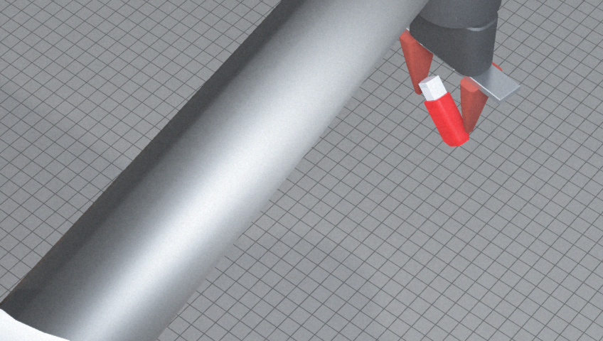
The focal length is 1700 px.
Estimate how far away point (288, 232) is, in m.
2.319
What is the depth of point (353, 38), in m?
0.937
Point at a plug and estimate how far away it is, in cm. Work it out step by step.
Position in the image: (444, 111)
Edges: (426, 77), (460, 145)
Apparent size = √((460 − 426)² + (145 − 77)²) = 76 px
Physical size ≈ 5.9 cm
Distance = focal length × physical size / apparent size = 1700 × 5.9 / 76 = 132.0 cm
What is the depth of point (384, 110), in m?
2.462
